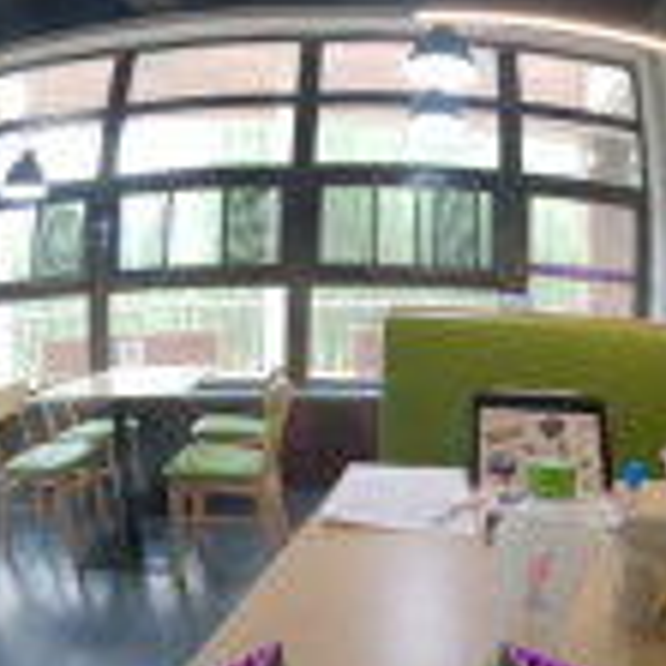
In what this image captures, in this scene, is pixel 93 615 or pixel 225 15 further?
pixel 225 15

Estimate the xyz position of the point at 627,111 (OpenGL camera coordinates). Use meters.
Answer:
(1.962, 1.706, -3.059)

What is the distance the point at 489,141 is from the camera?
3.19m

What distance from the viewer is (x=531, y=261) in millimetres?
3167

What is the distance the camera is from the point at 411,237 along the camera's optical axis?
325.4cm

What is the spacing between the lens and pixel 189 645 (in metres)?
1.59

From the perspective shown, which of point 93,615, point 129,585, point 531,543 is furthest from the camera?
point 129,585

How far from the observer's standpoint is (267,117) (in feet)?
10.73

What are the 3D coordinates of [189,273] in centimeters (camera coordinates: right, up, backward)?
(-92.6, 41.4, -330.5)

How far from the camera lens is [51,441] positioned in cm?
250.9

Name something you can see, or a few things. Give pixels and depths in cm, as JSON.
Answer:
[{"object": "white cup", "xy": [663, 567], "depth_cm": 34.7}, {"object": "round wooden table", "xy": [387, 633], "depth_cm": 40.5}]

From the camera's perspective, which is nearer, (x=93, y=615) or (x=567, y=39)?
(x=93, y=615)

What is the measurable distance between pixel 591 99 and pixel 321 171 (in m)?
1.93

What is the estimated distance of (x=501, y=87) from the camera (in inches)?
123.89

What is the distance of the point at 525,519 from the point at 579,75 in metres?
3.80

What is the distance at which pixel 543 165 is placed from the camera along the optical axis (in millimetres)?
3145

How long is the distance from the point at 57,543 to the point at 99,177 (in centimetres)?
227.1

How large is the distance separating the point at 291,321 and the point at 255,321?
238 millimetres
